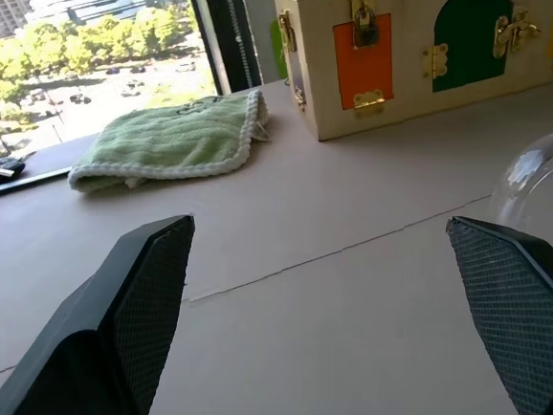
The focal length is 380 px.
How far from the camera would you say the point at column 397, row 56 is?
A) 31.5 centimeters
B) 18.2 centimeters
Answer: A)
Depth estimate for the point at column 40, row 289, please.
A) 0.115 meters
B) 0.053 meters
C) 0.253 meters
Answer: C)
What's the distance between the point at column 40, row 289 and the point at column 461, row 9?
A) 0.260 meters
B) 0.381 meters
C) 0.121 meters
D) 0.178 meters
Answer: B)
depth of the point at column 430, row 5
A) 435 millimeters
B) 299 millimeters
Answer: B)
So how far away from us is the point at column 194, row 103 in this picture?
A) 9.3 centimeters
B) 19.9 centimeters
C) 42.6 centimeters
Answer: C)
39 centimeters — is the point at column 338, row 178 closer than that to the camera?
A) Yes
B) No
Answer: A)
